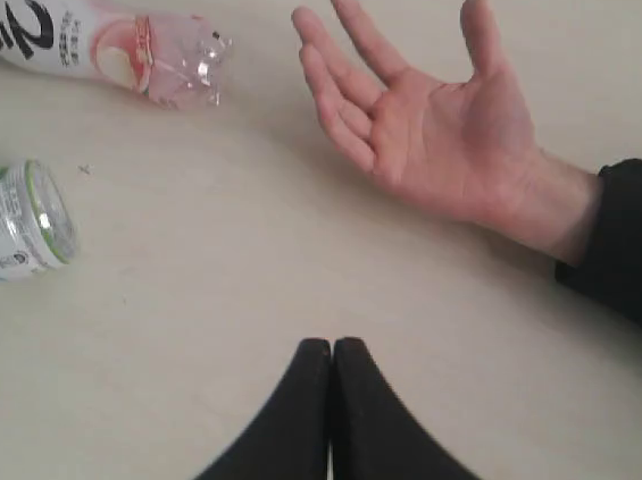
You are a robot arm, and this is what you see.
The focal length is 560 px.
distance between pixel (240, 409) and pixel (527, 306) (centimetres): 20.0
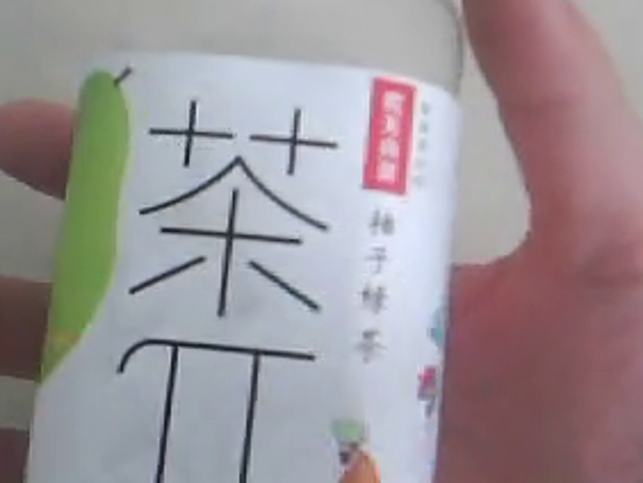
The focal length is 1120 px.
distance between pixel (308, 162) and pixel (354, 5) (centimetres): 2.3
